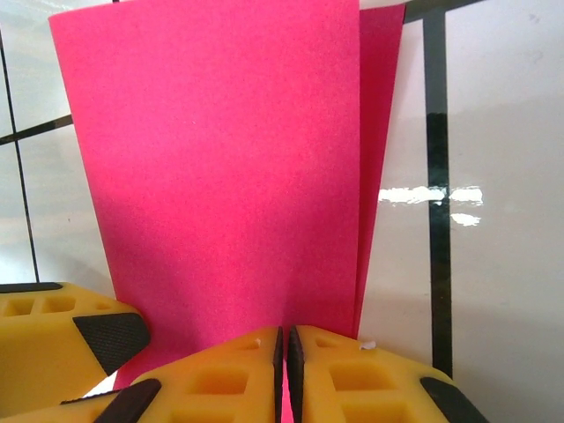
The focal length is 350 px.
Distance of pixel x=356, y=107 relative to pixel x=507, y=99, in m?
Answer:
Close to 0.027 m.
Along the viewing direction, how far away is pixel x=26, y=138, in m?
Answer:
About 0.169 m.
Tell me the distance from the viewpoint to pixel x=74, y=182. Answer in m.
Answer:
That's 0.149 m.
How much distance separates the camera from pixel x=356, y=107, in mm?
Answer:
About 73 mm from the camera.
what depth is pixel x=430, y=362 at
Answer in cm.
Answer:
Around 7.4 cm.
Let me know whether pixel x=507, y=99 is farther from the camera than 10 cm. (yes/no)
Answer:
No
